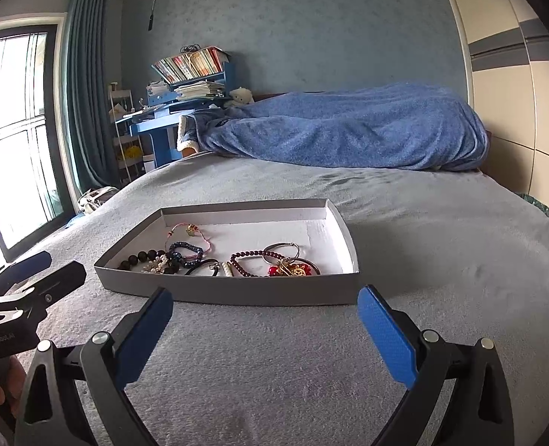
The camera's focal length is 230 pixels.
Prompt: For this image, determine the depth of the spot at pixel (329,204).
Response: 33.9cm

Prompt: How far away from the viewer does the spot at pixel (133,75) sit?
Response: 162.2cm

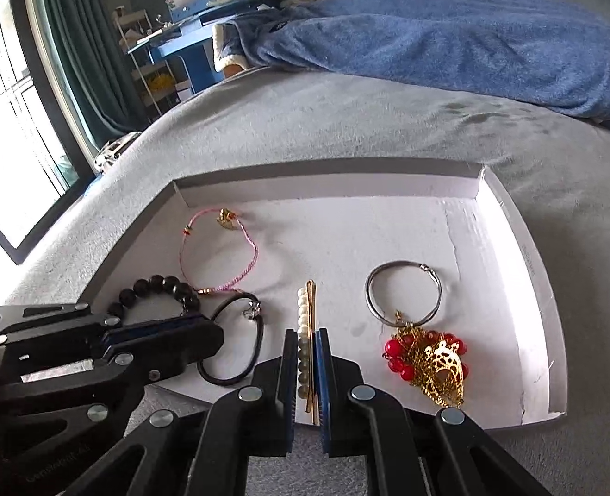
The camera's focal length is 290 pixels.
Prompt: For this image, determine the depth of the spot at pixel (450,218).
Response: 19.6cm

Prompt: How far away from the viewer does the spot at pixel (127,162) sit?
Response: 43.2cm

